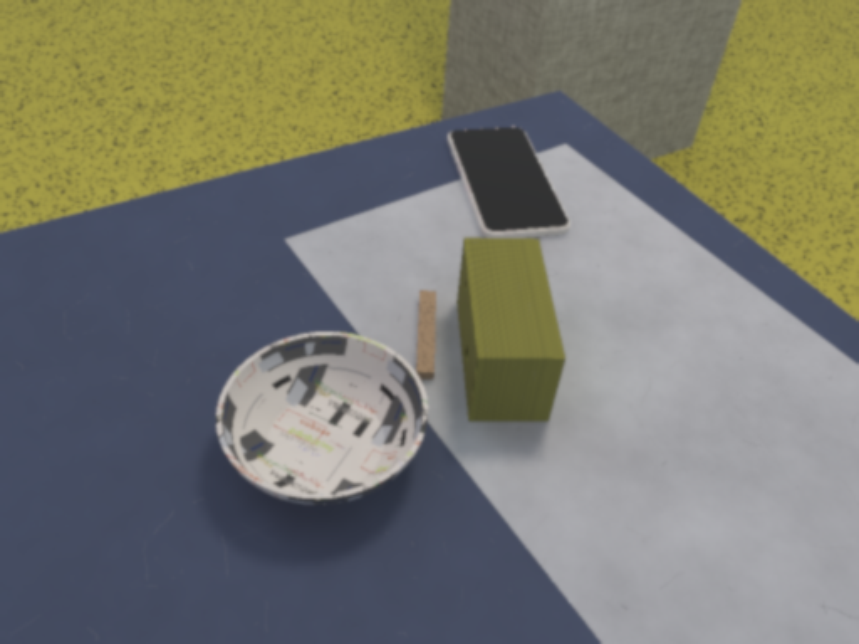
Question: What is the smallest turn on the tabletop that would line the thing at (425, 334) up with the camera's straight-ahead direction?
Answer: 2 degrees

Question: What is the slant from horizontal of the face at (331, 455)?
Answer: 0 degrees

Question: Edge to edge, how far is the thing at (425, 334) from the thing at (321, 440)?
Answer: 2.5 cm

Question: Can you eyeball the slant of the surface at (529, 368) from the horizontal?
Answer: 90 degrees

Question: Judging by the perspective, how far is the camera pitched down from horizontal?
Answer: 45 degrees

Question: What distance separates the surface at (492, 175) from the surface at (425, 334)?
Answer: 19.6 cm

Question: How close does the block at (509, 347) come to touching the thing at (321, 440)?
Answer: 2.9 cm

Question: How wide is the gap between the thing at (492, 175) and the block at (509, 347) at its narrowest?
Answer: 6.8 cm

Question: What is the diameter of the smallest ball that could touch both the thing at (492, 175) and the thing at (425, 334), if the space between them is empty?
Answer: 8.0 cm

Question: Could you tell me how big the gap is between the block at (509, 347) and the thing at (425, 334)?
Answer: 1.5 cm

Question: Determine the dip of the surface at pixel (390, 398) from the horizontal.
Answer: 47 degrees

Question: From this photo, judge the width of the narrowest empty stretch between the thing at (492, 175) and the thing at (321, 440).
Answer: 16.8 cm

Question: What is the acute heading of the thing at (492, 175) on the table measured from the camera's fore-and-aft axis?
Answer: 14 degrees

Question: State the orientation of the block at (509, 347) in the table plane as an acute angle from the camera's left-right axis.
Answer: 88 degrees

